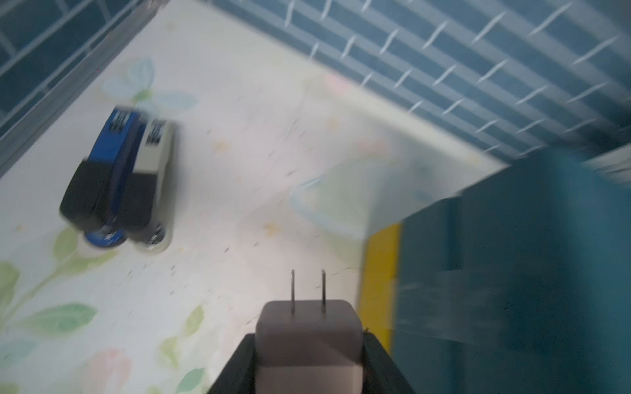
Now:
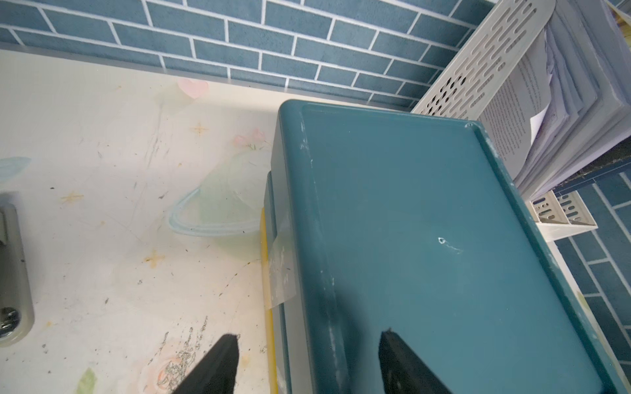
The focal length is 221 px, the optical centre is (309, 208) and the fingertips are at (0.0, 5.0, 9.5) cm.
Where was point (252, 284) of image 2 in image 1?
[347, 290]
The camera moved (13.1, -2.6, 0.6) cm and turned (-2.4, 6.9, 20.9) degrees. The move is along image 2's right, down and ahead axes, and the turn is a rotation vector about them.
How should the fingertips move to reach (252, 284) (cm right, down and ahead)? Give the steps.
Same point in image 1: (347, 290)
Lens distortion: small
Corrected for the turn = (347, 290) rotated by (2.4, -6.9, -20.9) degrees = (344, 265)
Disparity in x = 344 - 252 = 92 px
Pixels from centre = 344 - 309 = 35 px
Depth = (focal length · move right - pixels from centre · move ahead) / disparity = (221 · 13.1 - 35 · 0.6) / 92 = (2895.1 - 21) / 92 = 2874.1 / 92 = 31.2 cm
Right of the camera ≈ -8.0 cm
Down from the camera ≈ 10.1 cm
Offset = (right, down, depth) - fingertips = (-8.0, 10.1, 31.2) - (0.0, 5.0, 9.5) = (-8.0, 5.1, 21.7) cm
Would the fingertips close on that exact spot? no
